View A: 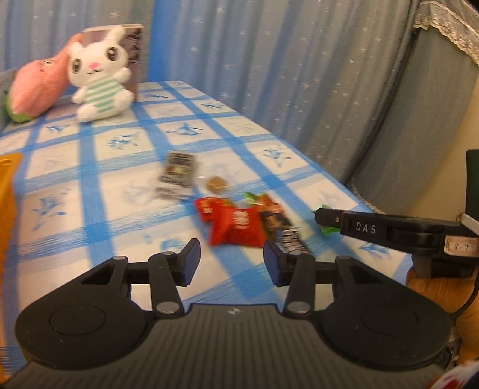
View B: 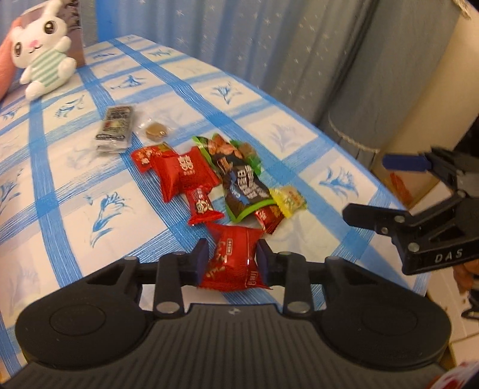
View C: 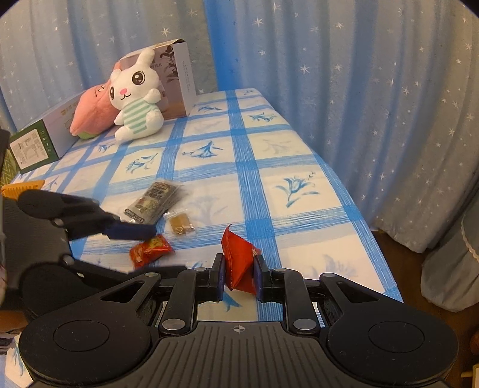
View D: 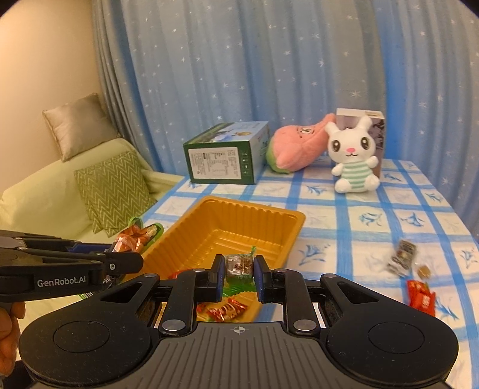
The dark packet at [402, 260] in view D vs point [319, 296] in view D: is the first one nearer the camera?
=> no
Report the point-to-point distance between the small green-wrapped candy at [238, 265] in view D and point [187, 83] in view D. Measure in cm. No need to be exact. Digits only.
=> 110
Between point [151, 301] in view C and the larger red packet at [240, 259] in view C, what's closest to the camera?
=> point [151, 301] in view C
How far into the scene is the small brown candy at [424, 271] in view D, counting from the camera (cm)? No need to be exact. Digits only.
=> 27
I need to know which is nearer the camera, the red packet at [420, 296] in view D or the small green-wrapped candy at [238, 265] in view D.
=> small green-wrapped candy
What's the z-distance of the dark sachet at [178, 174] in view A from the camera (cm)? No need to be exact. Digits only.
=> 26
